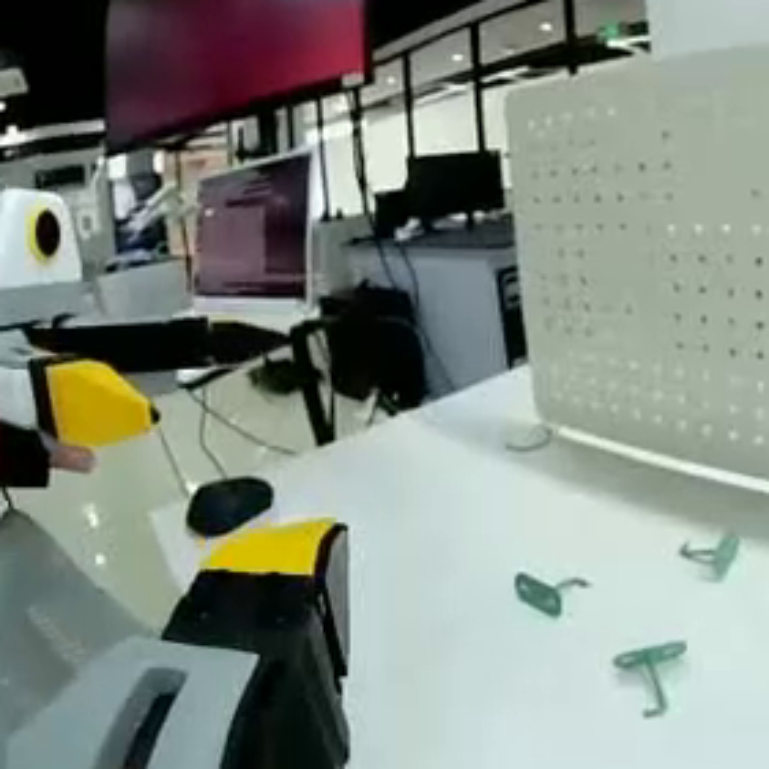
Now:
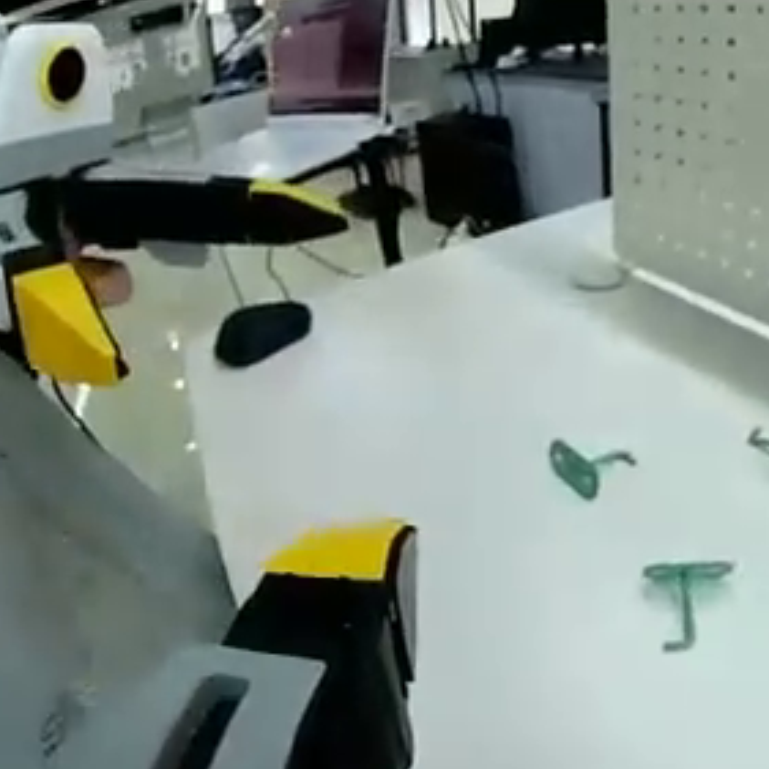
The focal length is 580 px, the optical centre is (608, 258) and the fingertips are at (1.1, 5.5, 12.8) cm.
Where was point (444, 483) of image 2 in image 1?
[427, 618]
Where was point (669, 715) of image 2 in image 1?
[659, 766]
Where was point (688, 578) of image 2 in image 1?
[652, 660]
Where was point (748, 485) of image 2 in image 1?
[685, 587]
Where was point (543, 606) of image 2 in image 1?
[534, 701]
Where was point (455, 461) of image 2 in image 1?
[433, 600]
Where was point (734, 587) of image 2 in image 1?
[692, 662]
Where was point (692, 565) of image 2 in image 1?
[654, 649]
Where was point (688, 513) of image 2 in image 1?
[641, 615]
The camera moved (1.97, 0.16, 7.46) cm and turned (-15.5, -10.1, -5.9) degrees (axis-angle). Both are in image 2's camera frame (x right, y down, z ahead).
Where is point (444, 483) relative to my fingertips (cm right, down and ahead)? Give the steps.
In image 1: (427, 618)
Lens distortion: too large to triangulate
Depth by eye ≈ 32.2 cm
Right of the camera ≈ -9.9 cm
Down from the camera ≈ 13.6 cm
Offset = (right, down, depth) - fingertips = (-9.9, 13.6, 32.2) - (1.1, 5.5, 12.8) = (-11.0, 8.1, 19.4) cm
Between the fingers? no
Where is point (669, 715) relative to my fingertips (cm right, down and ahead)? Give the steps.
In image 1: (659, 766)
Lens distortion: too large to triangulate
Depth by eye ≈ 18.7 cm
Right of the camera ≈ 2.6 cm
Down from the camera ≈ 19.2 cm
Offset = (right, down, depth) - fingertips = (2.6, 19.2, 18.7) - (1.1, 5.5, 12.8) = (1.5, 13.7, 5.9) cm
Between the fingers? no
